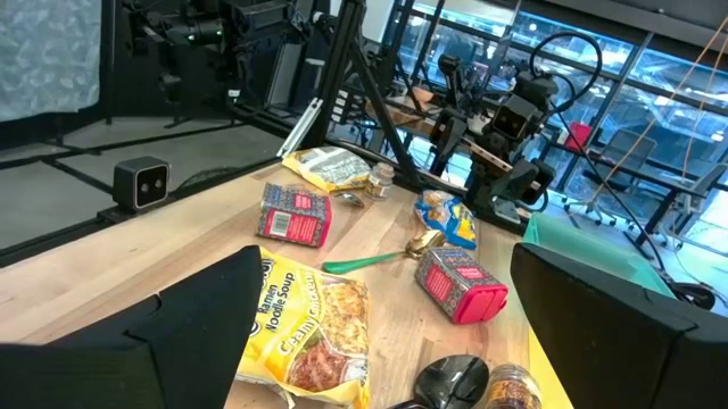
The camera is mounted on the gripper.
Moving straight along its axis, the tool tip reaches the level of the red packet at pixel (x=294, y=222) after 28.9 centimetres.
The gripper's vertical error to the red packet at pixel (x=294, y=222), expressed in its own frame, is 11.3 centimetres down.
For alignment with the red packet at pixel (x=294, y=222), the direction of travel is left.
